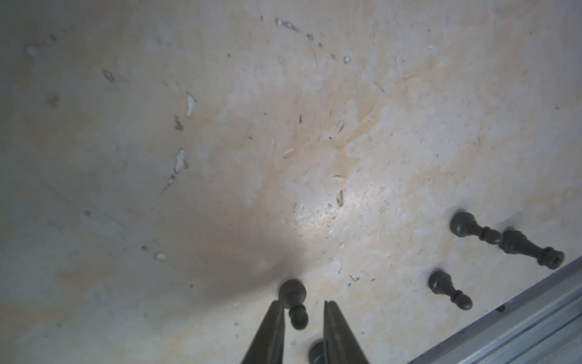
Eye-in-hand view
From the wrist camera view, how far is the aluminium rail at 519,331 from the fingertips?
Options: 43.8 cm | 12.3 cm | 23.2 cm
23.2 cm
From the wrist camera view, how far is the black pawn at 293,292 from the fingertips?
1.4 cm
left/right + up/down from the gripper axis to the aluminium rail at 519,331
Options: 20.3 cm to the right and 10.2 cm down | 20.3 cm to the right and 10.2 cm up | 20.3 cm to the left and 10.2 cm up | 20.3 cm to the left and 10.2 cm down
20.3 cm to the right and 10.2 cm down
